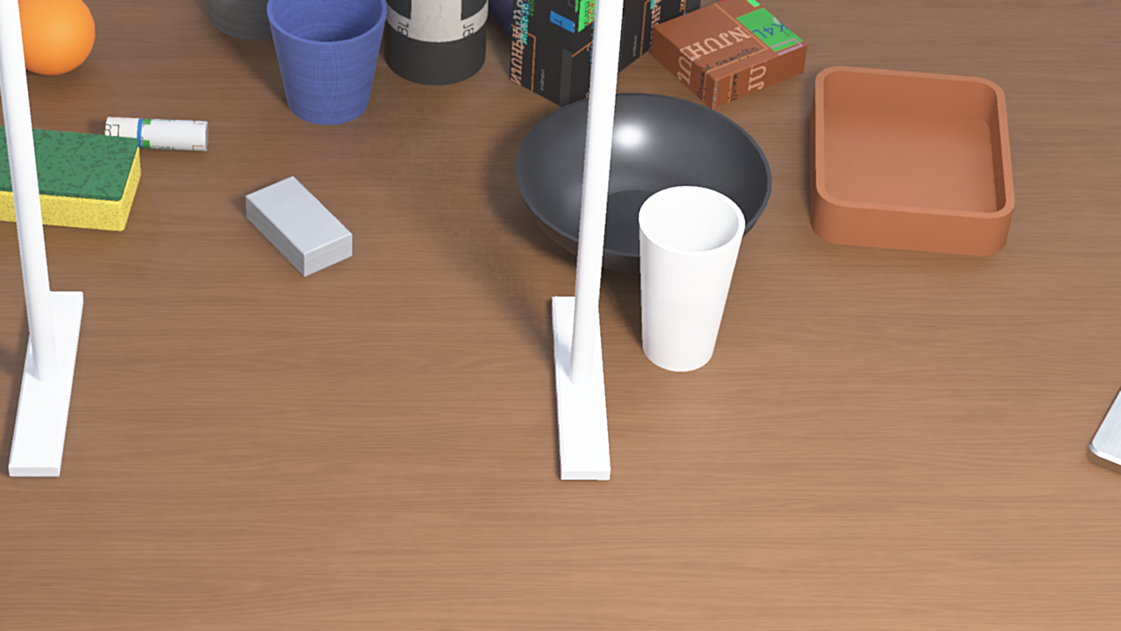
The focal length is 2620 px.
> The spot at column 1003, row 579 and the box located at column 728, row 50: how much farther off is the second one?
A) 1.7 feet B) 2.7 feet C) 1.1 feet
C) 1.1 feet
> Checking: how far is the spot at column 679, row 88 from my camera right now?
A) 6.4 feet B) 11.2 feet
A) 6.4 feet
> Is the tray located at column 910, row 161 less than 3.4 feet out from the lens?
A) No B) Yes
A) No
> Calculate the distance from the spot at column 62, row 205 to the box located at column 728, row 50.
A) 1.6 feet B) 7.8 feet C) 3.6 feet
A) 1.6 feet
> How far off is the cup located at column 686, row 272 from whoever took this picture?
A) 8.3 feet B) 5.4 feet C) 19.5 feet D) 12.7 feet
B) 5.4 feet
